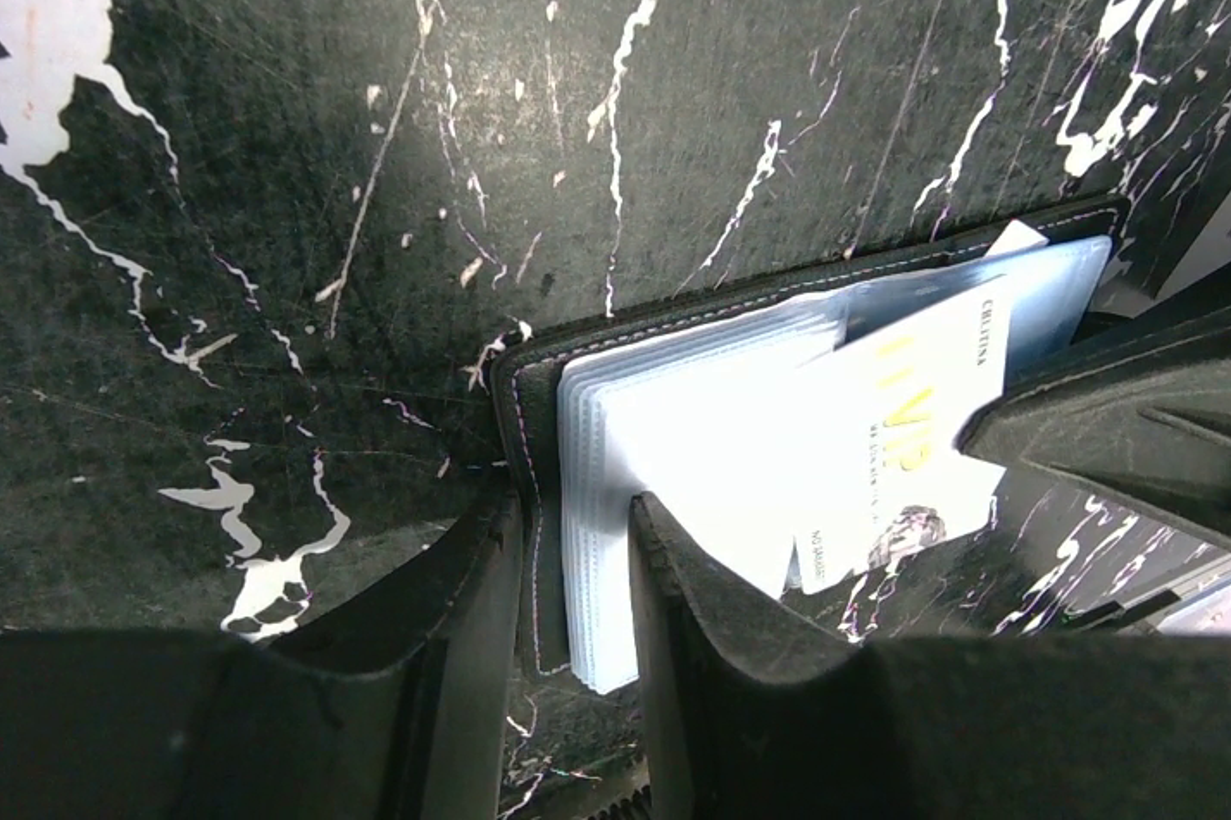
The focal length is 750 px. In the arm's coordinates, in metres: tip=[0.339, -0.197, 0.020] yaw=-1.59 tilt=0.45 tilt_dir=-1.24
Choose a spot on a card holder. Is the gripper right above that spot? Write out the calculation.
Card holder: pixel (528, 367)
Going straight down, the gripper lands at: (571, 502)
Gap right in the picture: about -0.006 m
Gap up in the picture: about 0.032 m
Picture right, in the arm's axes = (cos(yaw), sin(yaw)) = (cos(-1.59), sin(-1.59)) = (-0.019, -1.000)
Picture up, in the arm's axes = (-sin(yaw), cos(yaw)) = (1.000, -0.019)
Move = gap right * picture right + gap up * picture up = -0.006 * (-0.019, -1.000) + 0.032 * (1.000, -0.019) = (0.032, 0.005) m
Goal = tip + move = (0.339, -0.197) + (0.032, 0.005) = (0.371, -0.192) m
Distance to move = sqrt(0.032^2 + 0.005^2) = 0.032 m
Lined up (within 0.02 m)? 0.032 >= 0.02, so no
